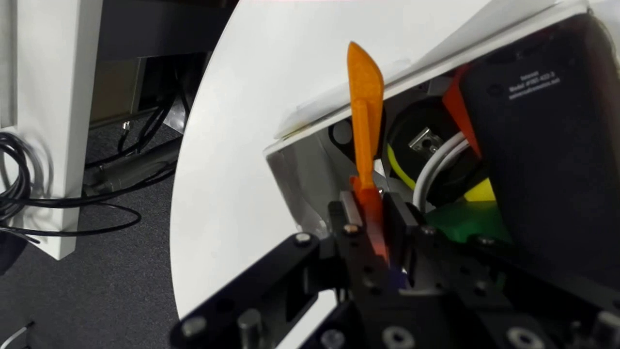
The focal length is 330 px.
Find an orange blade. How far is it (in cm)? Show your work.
Location: (364, 76)
Opposite edges: (352, 115), (381, 113)
Size in the image = sqrt((381 - 352)**2 + (115 - 113)**2) = 29 px
Actual size ~ 1.4 cm
Distance from the camera = focal length * actual size / size in the image = 330 * 1.4 / 29 = 15.9 cm
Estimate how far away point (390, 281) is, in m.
0.091
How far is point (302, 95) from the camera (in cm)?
29.5
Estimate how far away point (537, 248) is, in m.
0.167
